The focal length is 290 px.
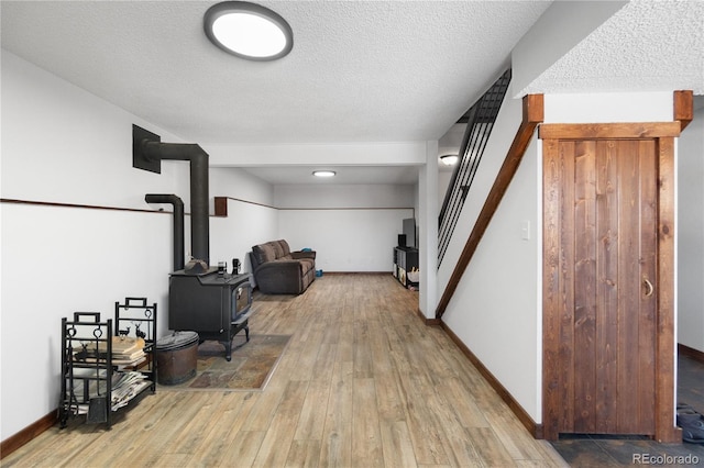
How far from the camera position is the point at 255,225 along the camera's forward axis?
6.25 m

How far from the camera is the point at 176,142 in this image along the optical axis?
3.42 meters

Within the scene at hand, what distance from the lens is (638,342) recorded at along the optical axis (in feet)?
5.80

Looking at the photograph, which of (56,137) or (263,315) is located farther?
(263,315)

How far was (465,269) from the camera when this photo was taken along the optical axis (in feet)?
9.70

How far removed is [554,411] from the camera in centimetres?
179

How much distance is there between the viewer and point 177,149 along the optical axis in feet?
9.45

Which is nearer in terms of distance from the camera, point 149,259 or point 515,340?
point 515,340

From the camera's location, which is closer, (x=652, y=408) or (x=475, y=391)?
(x=652, y=408)

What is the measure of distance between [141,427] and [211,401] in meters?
0.44

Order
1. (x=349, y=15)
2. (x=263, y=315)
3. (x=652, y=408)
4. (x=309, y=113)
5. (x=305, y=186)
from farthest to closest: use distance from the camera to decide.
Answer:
1. (x=305, y=186)
2. (x=263, y=315)
3. (x=309, y=113)
4. (x=652, y=408)
5. (x=349, y=15)

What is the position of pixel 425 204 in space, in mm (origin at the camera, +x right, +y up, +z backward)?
(1006, 401, -3973)

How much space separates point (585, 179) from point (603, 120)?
0.36m

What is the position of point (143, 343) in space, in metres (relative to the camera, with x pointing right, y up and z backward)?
(-1.60, -0.84, -2.21)

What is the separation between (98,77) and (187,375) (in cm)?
241

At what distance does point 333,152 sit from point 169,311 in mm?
2540

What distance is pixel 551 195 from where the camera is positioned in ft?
5.80

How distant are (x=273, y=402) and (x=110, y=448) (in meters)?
0.96

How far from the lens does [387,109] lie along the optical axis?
265 cm

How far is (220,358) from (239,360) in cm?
22

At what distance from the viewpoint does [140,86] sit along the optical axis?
2201 millimetres

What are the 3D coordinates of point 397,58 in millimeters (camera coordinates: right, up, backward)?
(288, 1106, -1820)

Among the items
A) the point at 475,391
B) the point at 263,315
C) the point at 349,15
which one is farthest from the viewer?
the point at 263,315
